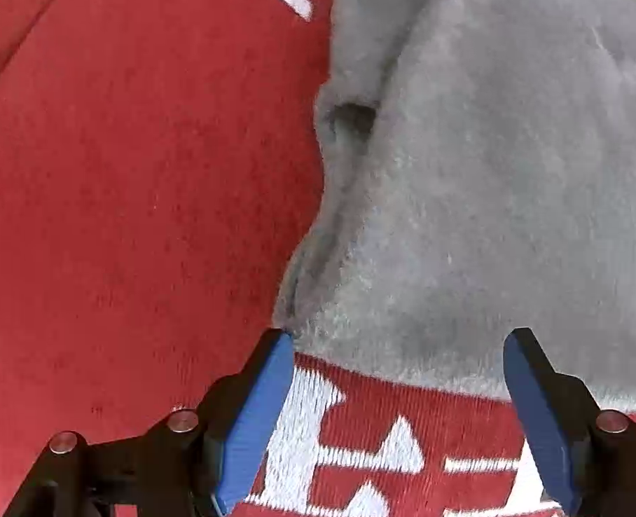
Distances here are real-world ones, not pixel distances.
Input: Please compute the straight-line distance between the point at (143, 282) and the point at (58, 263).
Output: 0.036m.
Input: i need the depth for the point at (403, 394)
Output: 0.153m.
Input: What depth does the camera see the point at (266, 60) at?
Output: 0.155m.
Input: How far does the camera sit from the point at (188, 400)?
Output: 0.141m.
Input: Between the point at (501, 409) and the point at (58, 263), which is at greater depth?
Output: The point at (501, 409).
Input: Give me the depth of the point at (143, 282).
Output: 0.141m.
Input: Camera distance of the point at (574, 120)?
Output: 0.157m.
